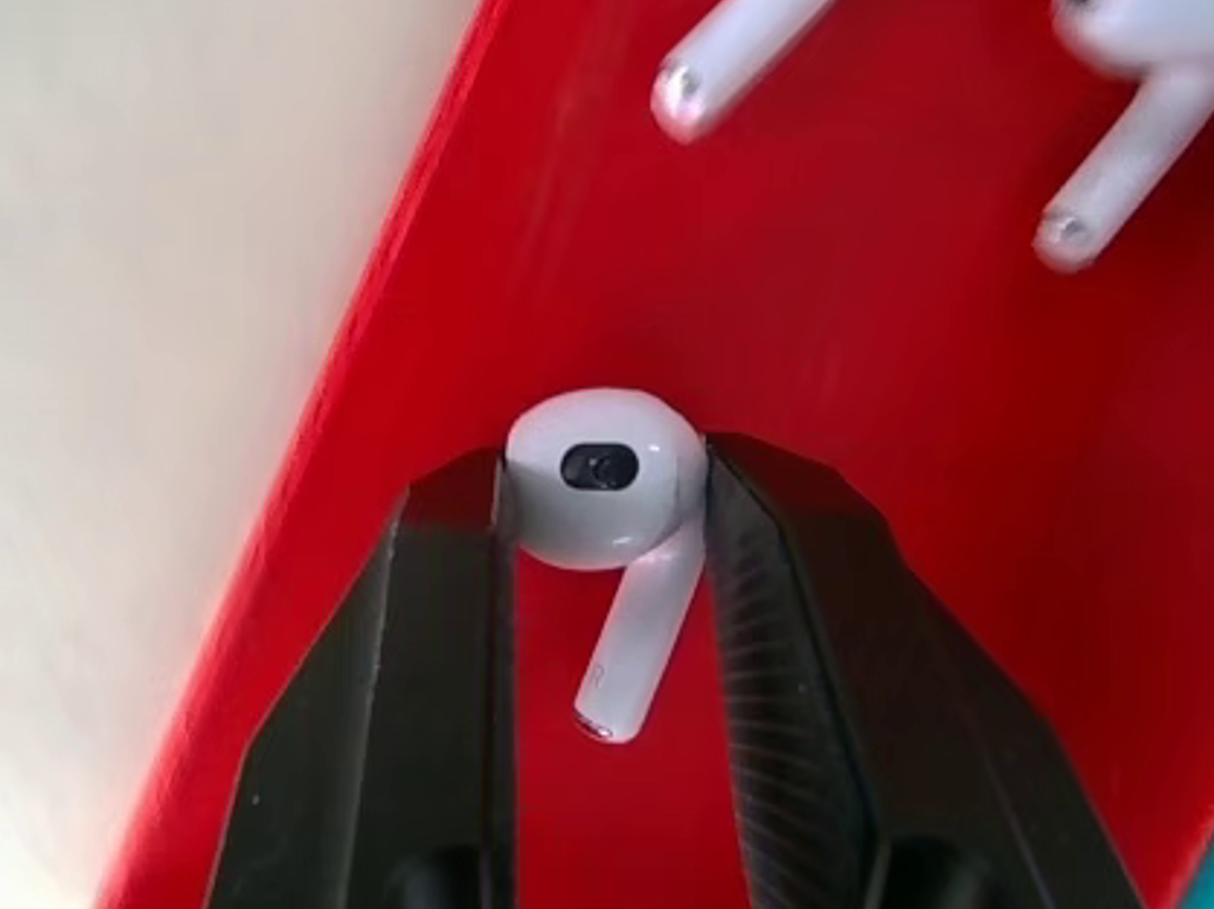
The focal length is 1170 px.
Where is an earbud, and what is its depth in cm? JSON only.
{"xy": [614, 521], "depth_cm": 9.7}
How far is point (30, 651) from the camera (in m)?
0.109
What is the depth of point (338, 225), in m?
0.106
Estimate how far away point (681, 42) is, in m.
0.106
